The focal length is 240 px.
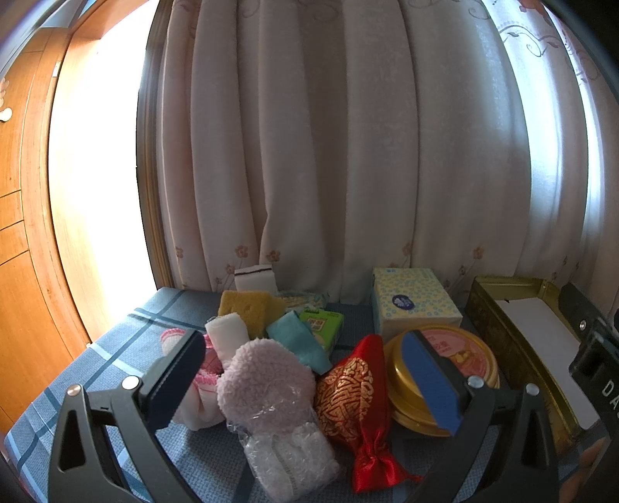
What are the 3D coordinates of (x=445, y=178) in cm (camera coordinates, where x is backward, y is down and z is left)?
(-25.6, -11.4, -18.6)

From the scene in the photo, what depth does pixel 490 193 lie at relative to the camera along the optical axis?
0.776 feet

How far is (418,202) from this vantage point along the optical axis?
11.20 inches

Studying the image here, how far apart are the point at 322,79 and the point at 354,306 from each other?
30.7cm

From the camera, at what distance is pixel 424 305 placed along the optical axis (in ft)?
0.742

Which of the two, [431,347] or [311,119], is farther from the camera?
[311,119]

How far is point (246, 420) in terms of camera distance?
0.127 metres

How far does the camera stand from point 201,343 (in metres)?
0.095

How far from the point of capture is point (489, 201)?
0.795 ft

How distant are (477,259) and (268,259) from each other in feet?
1.008

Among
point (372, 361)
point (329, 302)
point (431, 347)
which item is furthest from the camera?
point (329, 302)

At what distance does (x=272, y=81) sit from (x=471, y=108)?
0.833 ft

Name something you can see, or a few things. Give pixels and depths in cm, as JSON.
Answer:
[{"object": "yellow sponge", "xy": [247, 309], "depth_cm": 22.2}, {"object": "pink lid", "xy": [472, 355], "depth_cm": 14.9}, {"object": "teal cloth", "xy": [298, 341], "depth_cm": 19.1}, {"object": "white sponge", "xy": [255, 277], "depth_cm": 30.2}, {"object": "green tissue pack", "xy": [323, 323], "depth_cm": 25.0}, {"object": "white rolled cloth", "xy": [228, 332], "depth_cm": 18.9}]

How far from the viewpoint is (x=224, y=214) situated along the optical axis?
0.304 m

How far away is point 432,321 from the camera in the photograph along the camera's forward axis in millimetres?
210

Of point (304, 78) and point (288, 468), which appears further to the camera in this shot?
point (304, 78)

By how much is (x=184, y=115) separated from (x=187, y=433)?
35.5 centimetres

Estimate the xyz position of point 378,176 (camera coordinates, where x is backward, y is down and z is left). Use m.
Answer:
(-0.268, -0.109, -0.093)
